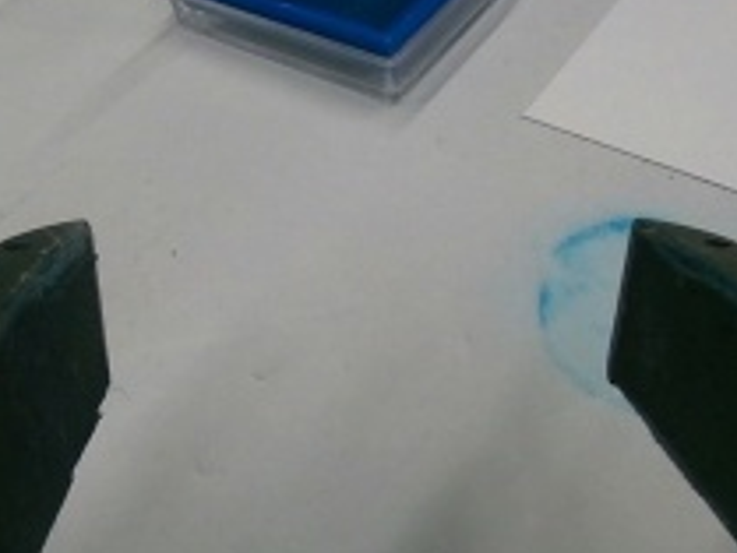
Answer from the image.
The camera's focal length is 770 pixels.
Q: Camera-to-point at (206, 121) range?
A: I'd estimate 8.7 inches.
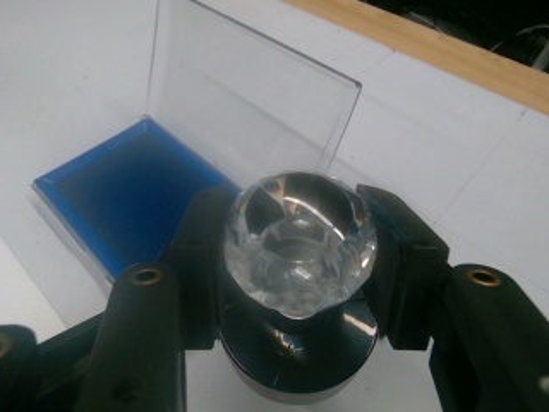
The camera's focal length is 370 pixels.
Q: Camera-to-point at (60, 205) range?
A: I'd estimate 8.3 inches.
